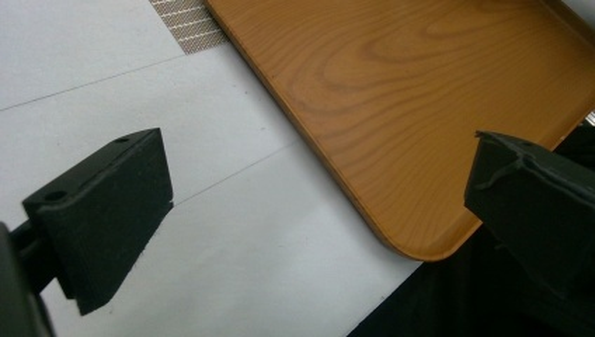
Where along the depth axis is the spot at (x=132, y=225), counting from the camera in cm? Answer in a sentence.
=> Seen from the camera, the spot at (x=132, y=225) lies at a depth of 7.3 centimeters.
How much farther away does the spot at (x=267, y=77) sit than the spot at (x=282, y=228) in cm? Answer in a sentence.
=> Measured from the camera, the spot at (x=267, y=77) sits behind the spot at (x=282, y=228) by 3.0 centimeters.
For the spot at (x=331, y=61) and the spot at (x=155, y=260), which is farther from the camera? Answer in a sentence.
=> Between the spot at (x=331, y=61) and the spot at (x=155, y=260), the object deeper in the scene is the spot at (x=331, y=61).
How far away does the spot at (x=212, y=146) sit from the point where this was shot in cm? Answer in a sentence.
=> Relative to the camera, the spot at (x=212, y=146) sits at a depth of 18.0 centimeters.
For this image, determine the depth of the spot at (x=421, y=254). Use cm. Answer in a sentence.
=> The spot at (x=421, y=254) appears at a camera distance of 17.7 centimeters.
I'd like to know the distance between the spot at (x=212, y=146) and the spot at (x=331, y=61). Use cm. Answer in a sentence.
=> The distance separating the spot at (x=212, y=146) and the spot at (x=331, y=61) is roughly 11.4 centimeters.
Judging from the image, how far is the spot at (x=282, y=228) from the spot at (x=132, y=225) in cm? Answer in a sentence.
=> The straight-line distance between the spot at (x=282, y=228) and the spot at (x=132, y=225) is 10.5 centimeters.
